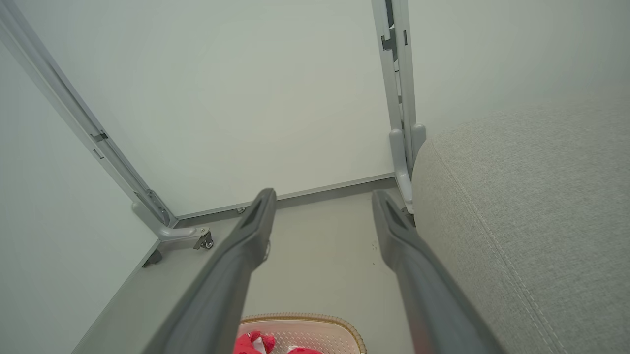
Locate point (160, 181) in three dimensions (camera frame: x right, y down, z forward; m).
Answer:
(-0.607, 0.021, 0.945)

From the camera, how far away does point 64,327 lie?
597 millimetres

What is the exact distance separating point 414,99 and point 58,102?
3.464 feet

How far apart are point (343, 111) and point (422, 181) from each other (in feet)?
1.210

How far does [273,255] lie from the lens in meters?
0.795

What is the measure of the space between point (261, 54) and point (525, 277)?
715mm

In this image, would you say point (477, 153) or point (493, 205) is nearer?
point (493, 205)

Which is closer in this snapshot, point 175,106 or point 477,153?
point 477,153

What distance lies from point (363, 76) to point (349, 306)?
1.996 ft

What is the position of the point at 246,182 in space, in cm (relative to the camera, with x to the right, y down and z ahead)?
(-25.7, 2.4, 91.5)

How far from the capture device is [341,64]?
0.670 m

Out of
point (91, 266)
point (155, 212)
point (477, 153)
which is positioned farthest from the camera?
point (155, 212)

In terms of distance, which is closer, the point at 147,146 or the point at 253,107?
the point at 253,107

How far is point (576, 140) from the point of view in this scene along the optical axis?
296mm

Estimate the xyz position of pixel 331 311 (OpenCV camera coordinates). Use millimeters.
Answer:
(42, 329, 584)

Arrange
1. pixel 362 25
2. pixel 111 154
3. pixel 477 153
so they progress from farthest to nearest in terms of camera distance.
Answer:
pixel 111 154 → pixel 362 25 → pixel 477 153

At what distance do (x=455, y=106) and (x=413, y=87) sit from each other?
0.454ft

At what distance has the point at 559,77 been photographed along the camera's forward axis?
629mm

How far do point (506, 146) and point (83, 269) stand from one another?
41.20 inches

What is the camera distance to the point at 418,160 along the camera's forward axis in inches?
20.11

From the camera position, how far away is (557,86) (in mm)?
642

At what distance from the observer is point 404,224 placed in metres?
0.088

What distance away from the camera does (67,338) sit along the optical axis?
1.959ft
